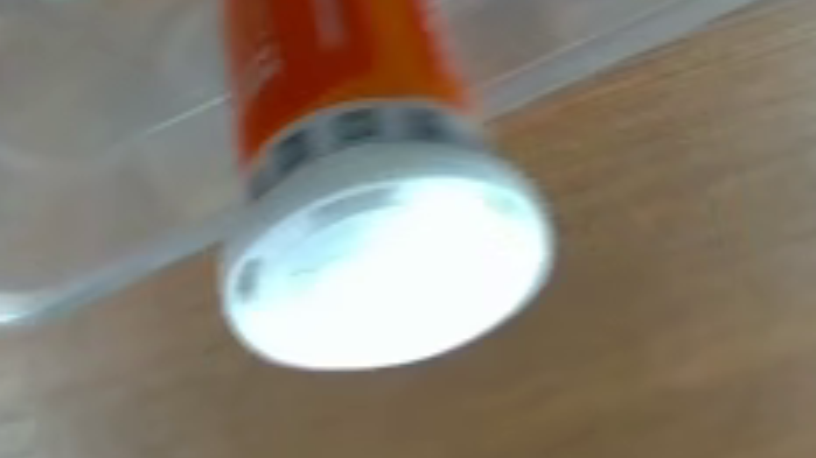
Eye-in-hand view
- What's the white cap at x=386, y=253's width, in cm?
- 3.4 cm
